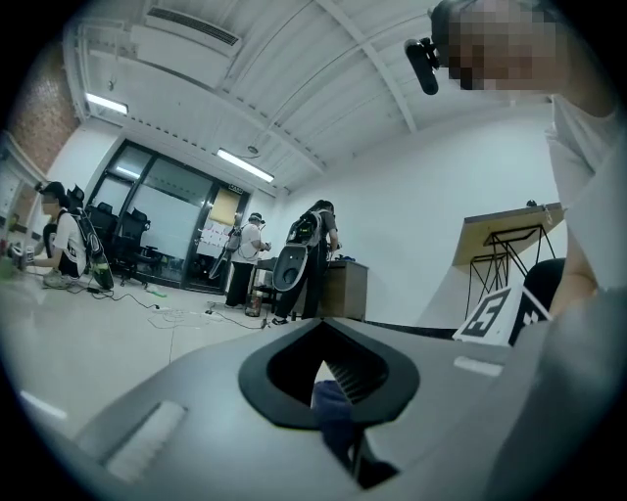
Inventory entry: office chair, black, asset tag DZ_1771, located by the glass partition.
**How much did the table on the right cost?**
I can't tell its price from a photo.

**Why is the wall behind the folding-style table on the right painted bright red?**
It isn't red; the wall behind that table is white.

**Distance from camera to the surface at column 405, row 126 minus distance to the desk at column 338, row 289: what is it? Report lengths in feet.**
1.1 feet

**Give me the range from the camera to the surface at column 435, row 269. Report lengths in feet.**
3.9 feet

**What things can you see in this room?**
I can see several people, some wearing backpacks, along with tables, office chairs, glass doors, ceiling lights, cables on the floor, a black-and-white marker and part of a grey gripper.

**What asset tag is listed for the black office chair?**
DZ_1771

